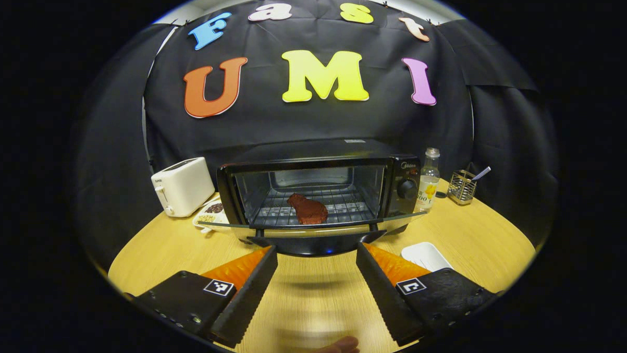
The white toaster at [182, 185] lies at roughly 36.8 cm from the camera.
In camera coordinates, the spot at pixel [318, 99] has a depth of 55.2 cm.
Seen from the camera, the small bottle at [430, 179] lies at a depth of 32.7 cm.
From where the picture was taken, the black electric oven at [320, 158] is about 23.2 cm away.
